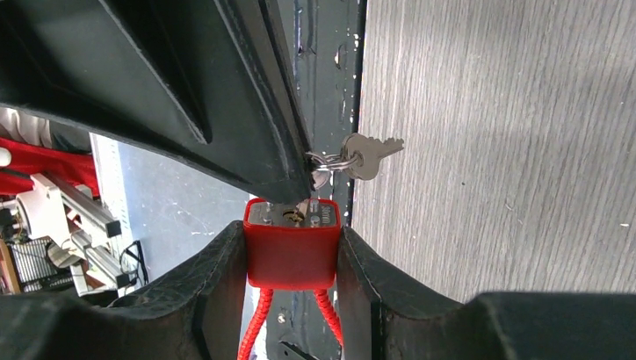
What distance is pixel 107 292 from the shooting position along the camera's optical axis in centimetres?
293.7

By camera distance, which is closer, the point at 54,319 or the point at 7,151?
the point at 54,319

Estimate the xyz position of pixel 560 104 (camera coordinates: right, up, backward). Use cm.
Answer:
(13.2, 4.1, -21.3)

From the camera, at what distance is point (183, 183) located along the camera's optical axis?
1.628 feet

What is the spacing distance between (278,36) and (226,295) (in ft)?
0.214

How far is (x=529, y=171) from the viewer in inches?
9.07

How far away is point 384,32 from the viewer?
0.878 ft

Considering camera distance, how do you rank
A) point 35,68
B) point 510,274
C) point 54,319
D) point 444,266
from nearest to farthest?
point 54,319 < point 35,68 < point 510,274 < point 444,266

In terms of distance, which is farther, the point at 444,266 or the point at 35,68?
the point at 444,266

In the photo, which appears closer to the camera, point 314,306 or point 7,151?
point 314,306

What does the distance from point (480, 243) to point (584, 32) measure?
0.135 meters

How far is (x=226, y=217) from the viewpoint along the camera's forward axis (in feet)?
1.473

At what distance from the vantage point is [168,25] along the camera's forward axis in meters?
0.081

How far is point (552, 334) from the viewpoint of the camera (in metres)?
0.033

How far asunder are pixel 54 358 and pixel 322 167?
0.090 meters

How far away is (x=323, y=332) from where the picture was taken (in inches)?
15.29

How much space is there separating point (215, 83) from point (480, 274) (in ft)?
0.782

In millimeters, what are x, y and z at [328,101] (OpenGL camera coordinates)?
(8, 64, -313)

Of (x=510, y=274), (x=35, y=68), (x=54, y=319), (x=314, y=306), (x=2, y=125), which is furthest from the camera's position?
(x=2, y=125)

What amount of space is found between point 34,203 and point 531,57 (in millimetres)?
969

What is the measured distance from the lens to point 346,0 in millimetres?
280

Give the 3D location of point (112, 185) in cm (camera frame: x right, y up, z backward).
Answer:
(-36.8, -1.0, -66.1)

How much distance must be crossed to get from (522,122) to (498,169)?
1.23 inches
